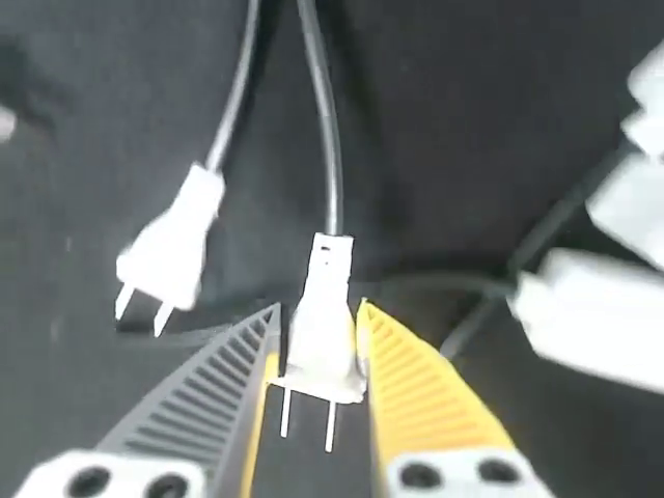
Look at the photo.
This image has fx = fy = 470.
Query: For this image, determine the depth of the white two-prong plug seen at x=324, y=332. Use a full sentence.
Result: Along the camera's viewing axis, the white two-prong plug seen at x=324, y=332 is 12.2 cm out.
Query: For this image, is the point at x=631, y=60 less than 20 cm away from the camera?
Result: Yes
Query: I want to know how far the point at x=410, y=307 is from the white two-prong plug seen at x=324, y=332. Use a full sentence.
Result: The vector from the point at x=410, y=307 to the white two-prong plug seen at x=324, y=332 has a length of 3.9 cm.
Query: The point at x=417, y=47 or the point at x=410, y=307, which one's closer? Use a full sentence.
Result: Of the point at x=417, y=47 and the point at x=410, y=307, the one nearer the lens is the point at x=417, y=47.
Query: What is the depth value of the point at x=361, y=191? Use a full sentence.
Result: Seen from the camera, the point at x=361, y=191 lies at a depth of 13.1 cm.
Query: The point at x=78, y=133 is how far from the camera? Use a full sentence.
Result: The camera depth at the point at x=78, y=133 is 12.4 cm.
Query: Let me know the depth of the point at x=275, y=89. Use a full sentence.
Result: The estimated depth of the point at x=275, y=89 from the camera is 11.9 cm.
